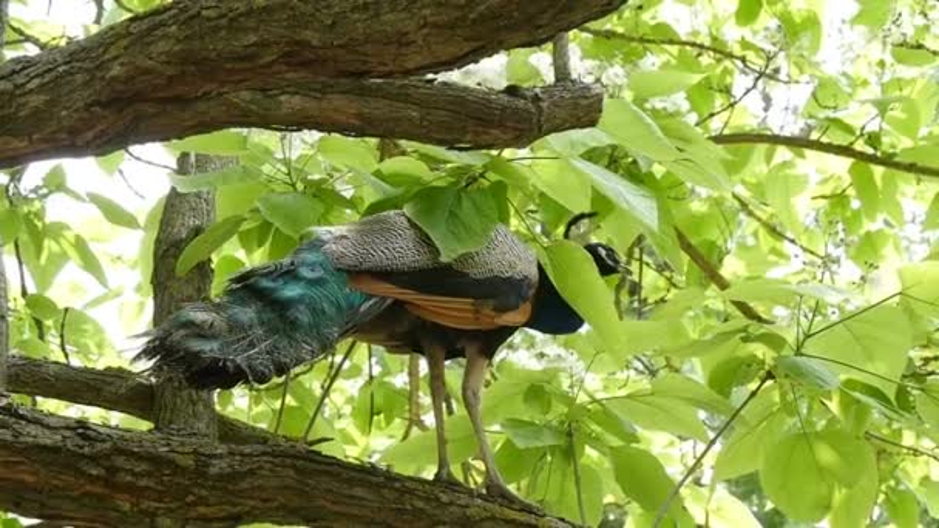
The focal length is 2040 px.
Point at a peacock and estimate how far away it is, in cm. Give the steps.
Position in the image: (376, 308)
Endpoints: (153, 331), (621, 266)
Apparent size = sqrt((621 - 153)^2 + (331 - 266)^2) = 472 px
Actual size: about 90.0 cm
Distance from the camera = focal length * actual size / apparent size = 2040 * 90.0 / 472 = 389.0 cm
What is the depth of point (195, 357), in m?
3.418
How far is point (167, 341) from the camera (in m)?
3.424
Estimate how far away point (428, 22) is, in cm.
311.0
